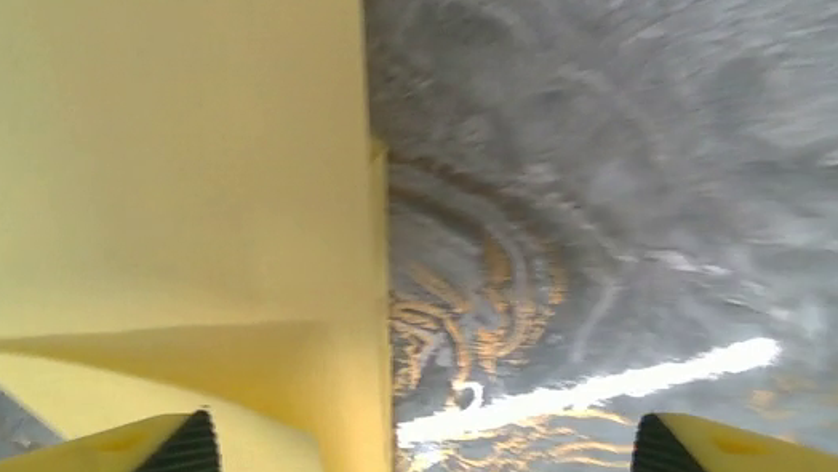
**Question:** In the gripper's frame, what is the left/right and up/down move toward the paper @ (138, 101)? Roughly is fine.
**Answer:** Left by 6 cm; up by 4 cm

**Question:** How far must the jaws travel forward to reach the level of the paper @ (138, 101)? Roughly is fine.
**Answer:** 5 cm

